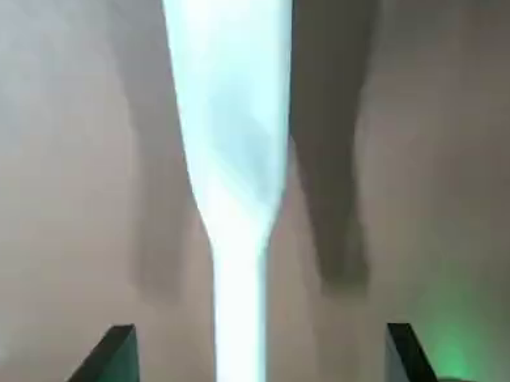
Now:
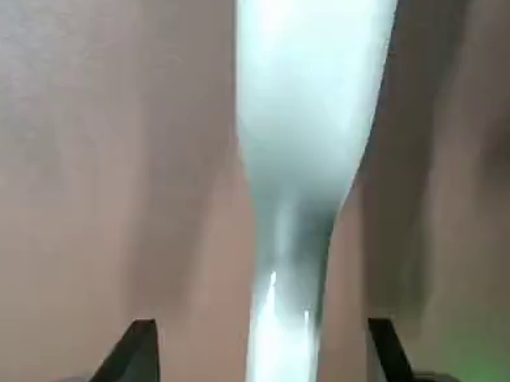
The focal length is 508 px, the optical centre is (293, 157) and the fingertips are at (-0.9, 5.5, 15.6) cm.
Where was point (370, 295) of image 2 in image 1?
[323, 271]
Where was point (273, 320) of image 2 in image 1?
[227, 322]
